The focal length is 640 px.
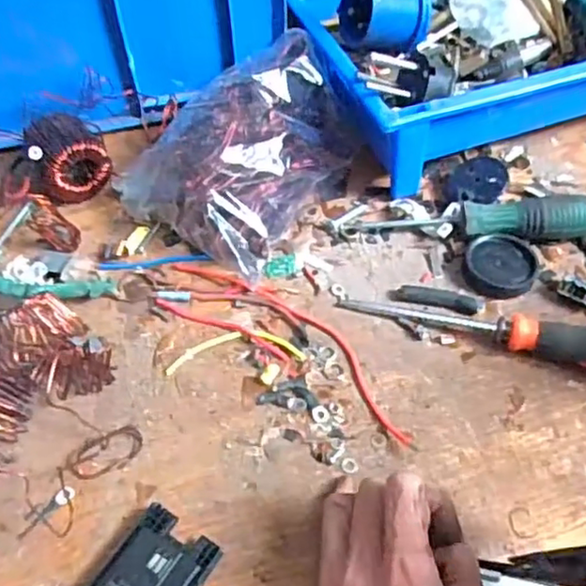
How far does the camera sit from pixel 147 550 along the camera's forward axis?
0.347 meters

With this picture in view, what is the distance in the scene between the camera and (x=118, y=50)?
53.8 centimetres

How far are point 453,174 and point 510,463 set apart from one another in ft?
0.814

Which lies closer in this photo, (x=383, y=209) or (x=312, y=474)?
(x=312, y=474)

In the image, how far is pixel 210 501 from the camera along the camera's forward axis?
380mm

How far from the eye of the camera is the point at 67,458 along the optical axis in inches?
15.48

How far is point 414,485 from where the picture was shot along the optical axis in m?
0.298

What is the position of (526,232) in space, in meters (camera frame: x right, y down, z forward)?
(0.177, -0.046, 0.481)

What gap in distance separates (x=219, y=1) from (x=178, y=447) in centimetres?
37.2

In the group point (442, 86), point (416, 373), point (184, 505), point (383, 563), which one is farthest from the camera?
point (442, 86)

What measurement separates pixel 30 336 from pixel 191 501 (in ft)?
0.522

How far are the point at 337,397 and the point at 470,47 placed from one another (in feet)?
1.098

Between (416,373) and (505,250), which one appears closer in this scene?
(416,373)

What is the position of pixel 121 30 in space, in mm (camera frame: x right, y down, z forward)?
(-143, -219, 530)

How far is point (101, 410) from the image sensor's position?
0.414 m

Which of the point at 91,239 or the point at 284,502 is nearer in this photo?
the point at 284,502

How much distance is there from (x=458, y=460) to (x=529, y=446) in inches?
1.81

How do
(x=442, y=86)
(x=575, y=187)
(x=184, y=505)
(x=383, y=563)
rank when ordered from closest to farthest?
1. (x=383, y=563)
2. (x=184, y=505)
3. (x=442, y=86)
4. (x=575, y=187)

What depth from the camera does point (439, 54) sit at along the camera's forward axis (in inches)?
21.76

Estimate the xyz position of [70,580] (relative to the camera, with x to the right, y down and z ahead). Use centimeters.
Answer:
(-12.4, 16.1, 35.5)

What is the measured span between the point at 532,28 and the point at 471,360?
0.312 meters

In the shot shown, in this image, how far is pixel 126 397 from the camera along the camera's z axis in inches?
16.65

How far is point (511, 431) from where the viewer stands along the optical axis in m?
0.405
